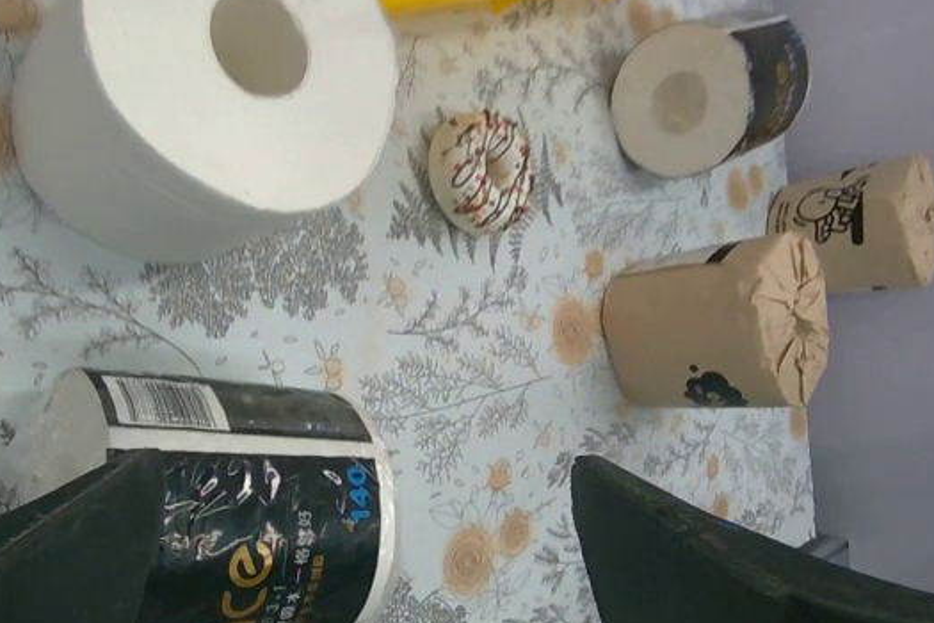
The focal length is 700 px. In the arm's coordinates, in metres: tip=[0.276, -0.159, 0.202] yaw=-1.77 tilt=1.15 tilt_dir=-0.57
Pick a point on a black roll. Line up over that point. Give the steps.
Black roll: pixel (235, 538)
Spot straight below the gripper: (207, 471)
Gap right in the picture: about 0.009 m
Gap up in the picture: about -0.020 m
Picture right, in the arm's axes = (cos(yaw), sin(yaw)) = (cos(-1.77), sin(-1.77)) = (-0.198, -0.980)
Picture up, in the arm's axes = (-sin(yaw), cos(yaw)) = (0.980, -0.198)
Move = gap right * picture right + gap up * picture up = 0.009 * (-0.198, -0.980) + (-0.020) * (0.980, -0.198) = (-0.021, -0.005) m
Target = tip + move = (0.276, -0.159) + (-0.021, -0.005) = (0.255, -0.164) m
Length of the move = sqrt((-0.021)^2 + (-0.005)^2) = 0.022 m
Lined up before the move (within 0.02 m)? 0.022 >= 0.02, so no
